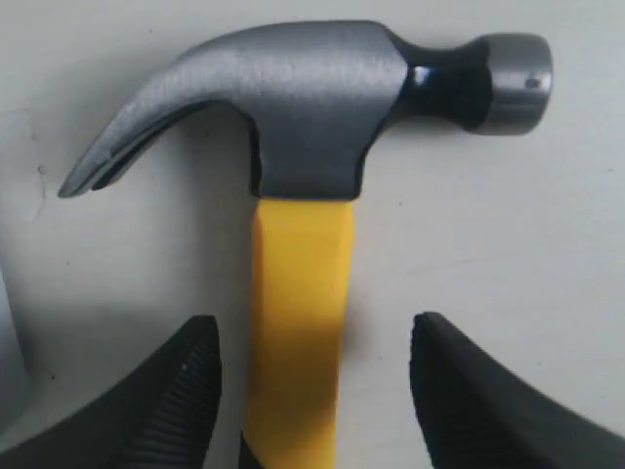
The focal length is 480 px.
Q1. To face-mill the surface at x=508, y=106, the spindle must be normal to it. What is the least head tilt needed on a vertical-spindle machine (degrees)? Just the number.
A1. 28

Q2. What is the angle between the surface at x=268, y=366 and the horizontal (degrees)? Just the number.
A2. 17

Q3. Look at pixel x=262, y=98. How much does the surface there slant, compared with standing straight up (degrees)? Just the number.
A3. 83

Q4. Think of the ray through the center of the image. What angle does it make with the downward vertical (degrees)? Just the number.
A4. 13

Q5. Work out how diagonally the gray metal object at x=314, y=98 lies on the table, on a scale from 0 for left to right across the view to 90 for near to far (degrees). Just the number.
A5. 1

